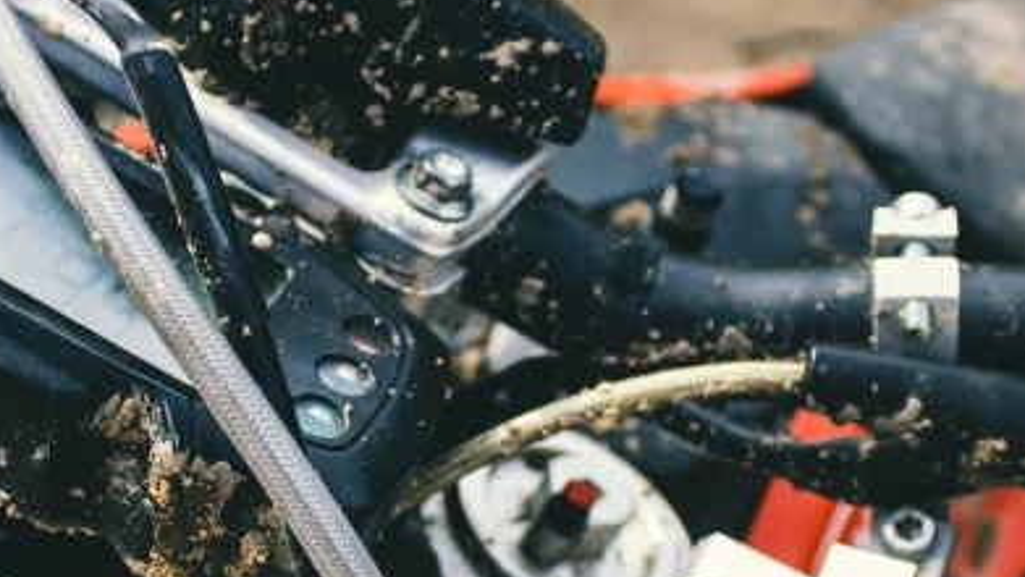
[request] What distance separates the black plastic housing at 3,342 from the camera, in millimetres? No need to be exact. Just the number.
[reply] 350
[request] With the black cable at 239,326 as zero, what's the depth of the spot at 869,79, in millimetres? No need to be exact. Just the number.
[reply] 238
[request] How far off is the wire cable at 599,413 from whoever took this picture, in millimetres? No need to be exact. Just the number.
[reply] 394
